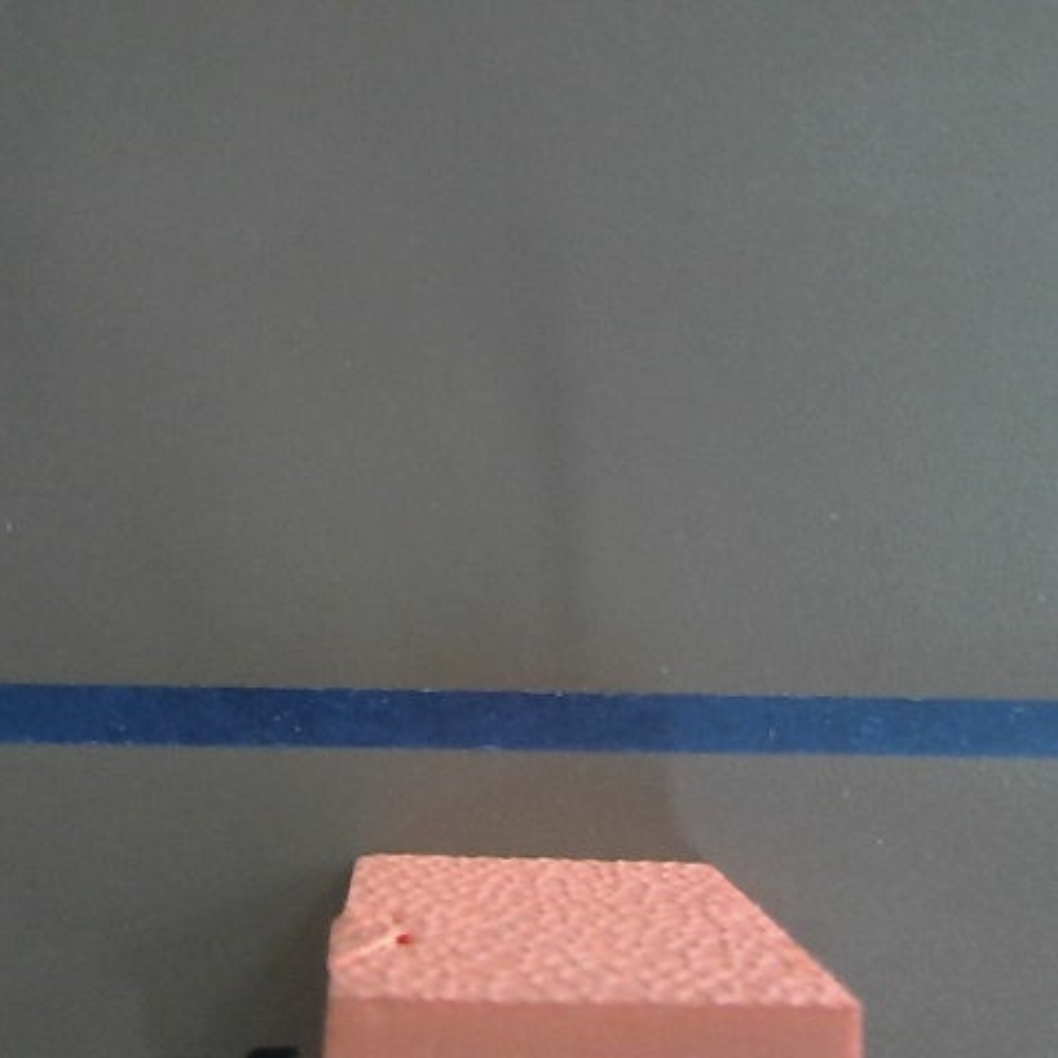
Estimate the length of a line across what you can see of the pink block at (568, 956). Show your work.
Real span ≈ 6.1 cm
Opposite edges: (329, 956), (810, 956)
Span in the image = 810 - 329 = 481 px
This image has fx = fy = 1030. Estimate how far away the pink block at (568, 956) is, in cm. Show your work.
Depth = focal length * real span / span in the image = 1030 * 6.1 / 481 = 13.1 cm
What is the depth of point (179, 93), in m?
0.178
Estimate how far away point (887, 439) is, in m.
0.179
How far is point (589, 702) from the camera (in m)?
0.173
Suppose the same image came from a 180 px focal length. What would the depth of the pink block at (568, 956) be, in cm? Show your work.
Depth = focal length * real span / span in the image = 180 * 6.1 / 481 = 2.3 cm
